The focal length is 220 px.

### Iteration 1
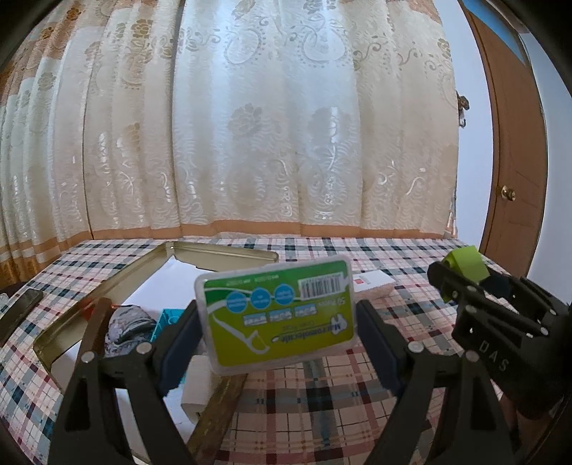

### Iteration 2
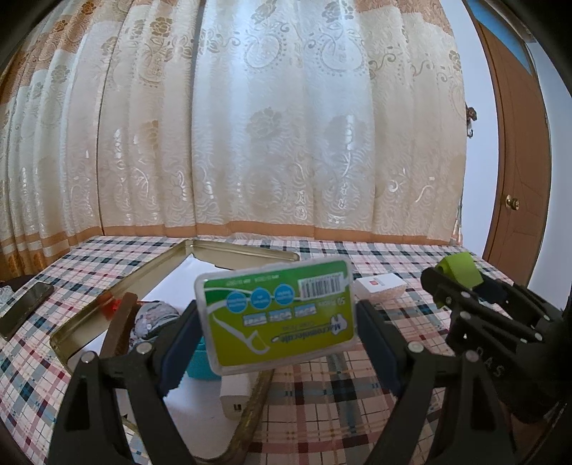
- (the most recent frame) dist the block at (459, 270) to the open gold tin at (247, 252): 29.0 cm

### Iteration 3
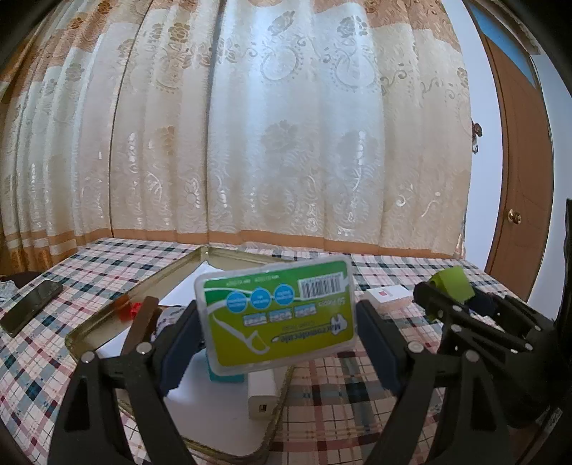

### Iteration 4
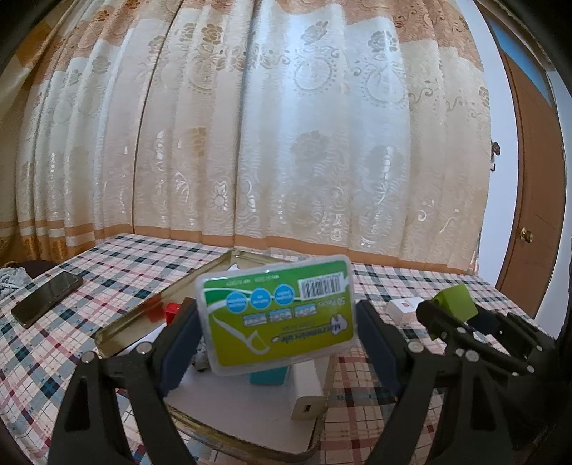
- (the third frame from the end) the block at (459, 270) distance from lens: 12.1 cm
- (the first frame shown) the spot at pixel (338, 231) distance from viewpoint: 51.1 cm
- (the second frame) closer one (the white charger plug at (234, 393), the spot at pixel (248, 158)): the white charger plug at (234, 393)
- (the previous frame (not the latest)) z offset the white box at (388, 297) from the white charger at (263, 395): 17.3 cm
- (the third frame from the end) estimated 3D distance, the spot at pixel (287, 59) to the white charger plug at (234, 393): 54.3 cm
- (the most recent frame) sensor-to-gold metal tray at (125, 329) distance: 16.7 cm
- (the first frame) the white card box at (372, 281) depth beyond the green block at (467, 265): 17.0 cm
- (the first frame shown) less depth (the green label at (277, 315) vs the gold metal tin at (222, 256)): the green label
